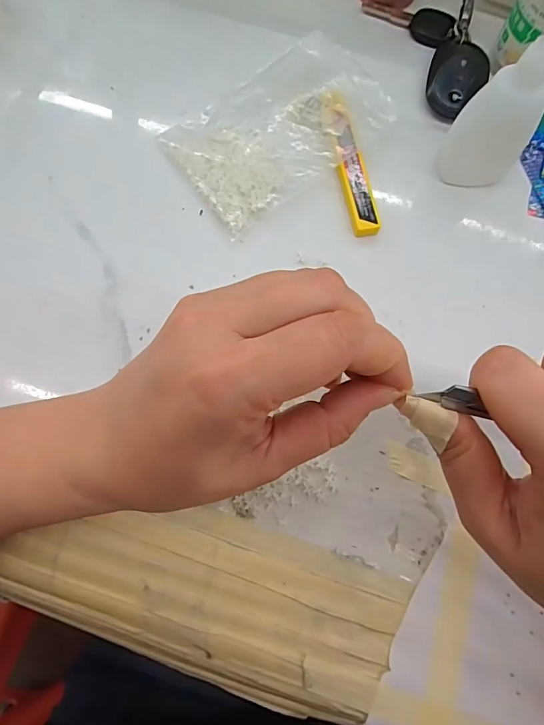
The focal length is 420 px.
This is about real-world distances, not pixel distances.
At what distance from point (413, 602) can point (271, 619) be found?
0.231ft

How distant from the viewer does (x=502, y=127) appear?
0.230 m

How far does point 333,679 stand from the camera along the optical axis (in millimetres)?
196

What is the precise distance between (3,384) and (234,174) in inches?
7.13

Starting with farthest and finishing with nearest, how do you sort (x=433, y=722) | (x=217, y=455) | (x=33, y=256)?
(x=33, y=256) → (x=433, y=722) → (x=217, y=455)

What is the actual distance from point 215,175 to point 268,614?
24.3cm

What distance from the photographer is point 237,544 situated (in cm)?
21.1

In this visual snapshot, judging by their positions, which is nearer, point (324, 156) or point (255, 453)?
point (255, 453)

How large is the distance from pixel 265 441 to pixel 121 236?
0.176 m

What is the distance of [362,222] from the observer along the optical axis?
0.832 ft

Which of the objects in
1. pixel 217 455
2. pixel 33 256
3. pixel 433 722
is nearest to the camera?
pixel 217 455

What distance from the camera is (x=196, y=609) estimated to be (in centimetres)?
20.1

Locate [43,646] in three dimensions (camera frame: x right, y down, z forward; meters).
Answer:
(-0.411, 0.512, 0.765)

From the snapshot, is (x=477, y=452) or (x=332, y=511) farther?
(x=332, y=511)

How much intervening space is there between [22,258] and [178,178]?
4.20 inches

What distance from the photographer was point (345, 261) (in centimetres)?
25.6

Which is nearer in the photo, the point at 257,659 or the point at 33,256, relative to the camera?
the point at 257,659

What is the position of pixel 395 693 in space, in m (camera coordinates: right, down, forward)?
(0.057, 0.153, 0.197)

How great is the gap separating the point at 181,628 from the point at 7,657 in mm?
454

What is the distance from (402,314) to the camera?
247 millimetres

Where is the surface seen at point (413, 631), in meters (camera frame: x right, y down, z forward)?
(0.068, 0.129, 0.204)

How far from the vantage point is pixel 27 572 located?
0.677ft

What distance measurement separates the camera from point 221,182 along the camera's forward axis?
0.258m
